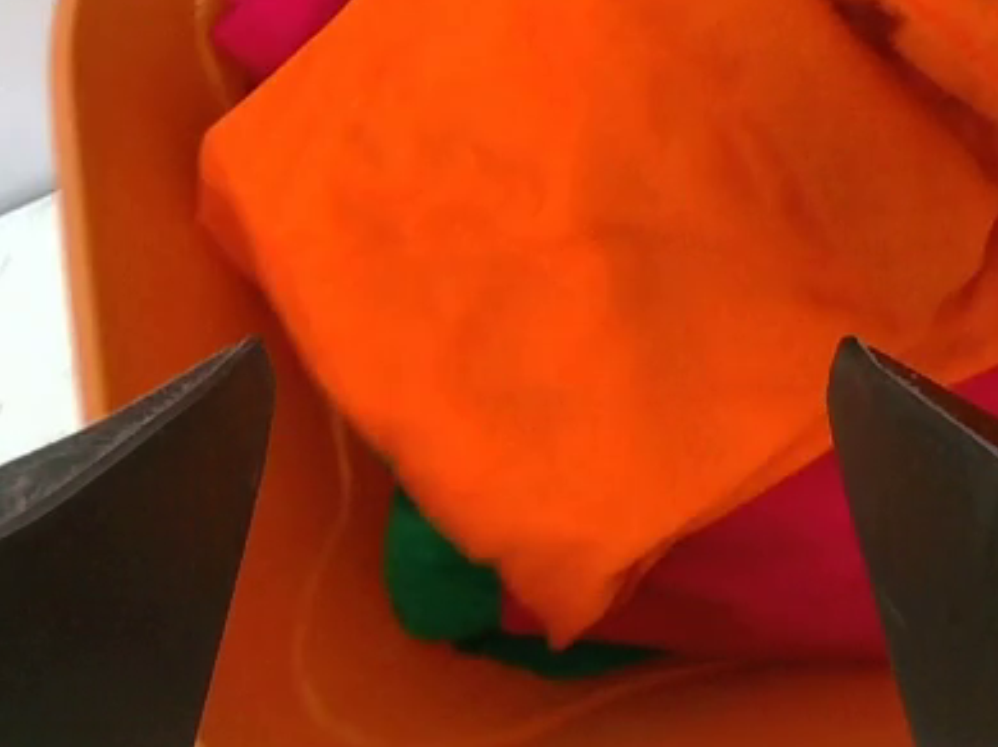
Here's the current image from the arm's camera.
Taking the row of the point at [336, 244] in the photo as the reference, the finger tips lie below it.
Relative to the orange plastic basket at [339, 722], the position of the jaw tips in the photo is higher.
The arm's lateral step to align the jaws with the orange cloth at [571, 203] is 0.5 centimetres to the right.
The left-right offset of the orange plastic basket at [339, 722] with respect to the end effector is 5.3 centimetres to the left.
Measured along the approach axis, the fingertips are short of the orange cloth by 7.2 centimetres.
